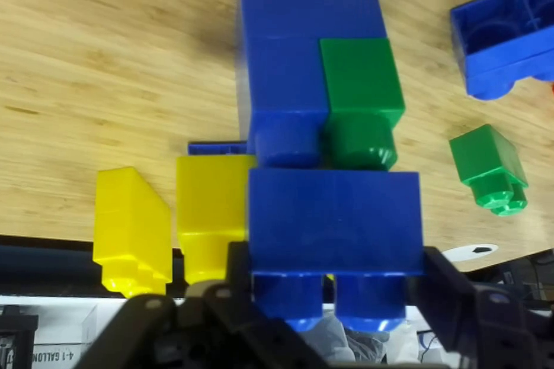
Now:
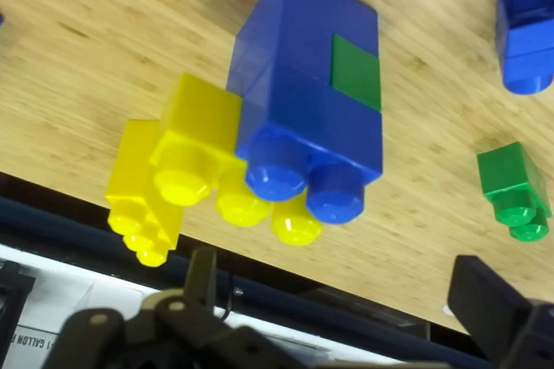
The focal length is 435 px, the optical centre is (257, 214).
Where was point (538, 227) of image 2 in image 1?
[518, 202]
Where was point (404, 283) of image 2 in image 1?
hidden
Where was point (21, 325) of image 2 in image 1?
[36, 345]
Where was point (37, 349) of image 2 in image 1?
[53, 363]
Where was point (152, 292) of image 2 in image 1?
hidden
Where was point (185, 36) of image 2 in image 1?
[139, 96]
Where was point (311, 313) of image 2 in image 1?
hidden
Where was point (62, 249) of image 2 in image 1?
[57, 284]
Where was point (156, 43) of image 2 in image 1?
[110, 107]
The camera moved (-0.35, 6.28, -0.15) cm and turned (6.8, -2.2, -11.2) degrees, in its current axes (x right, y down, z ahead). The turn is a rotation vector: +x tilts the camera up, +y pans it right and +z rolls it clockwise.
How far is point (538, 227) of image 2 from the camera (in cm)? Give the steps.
In image 1: (518, 202)
Lens distortion: small
Corrected for the turn = (518, 202) rotated by (-6.8, 2.2, 11.2) degrees = (536, 308)
Parallax in y = 308 − 227 = 81 px
Pixels from centre = 308 − 214 = 94 px
Depth = (focal length × move down − pixels from centre × move ahead) / parallax = (435 × 6.28 − 94 × (-0.15)) / 81 = (2731.8 − (-14.1)) / 81 = 2745.9 / 81 = 33.9 cm
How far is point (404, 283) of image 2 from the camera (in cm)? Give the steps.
In image 1: hidden, so can't triangulate
Depth by eye ≈ 59.8 cm
